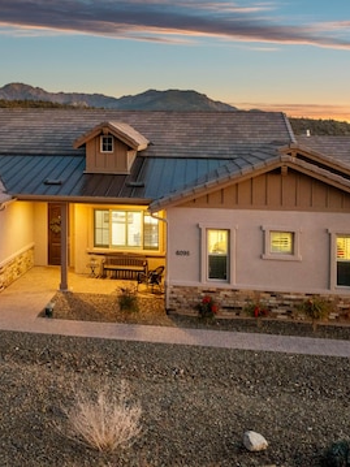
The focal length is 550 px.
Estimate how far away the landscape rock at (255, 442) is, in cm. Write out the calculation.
Opposite edges: (242, 442), (268, 442)
Real size ≈ 30.7 cm
Size in the image = 268 - 242 = 26 px
Depth = focal length × real size / size in the image = 550 × 30.7 / 26 = 649.4 cm
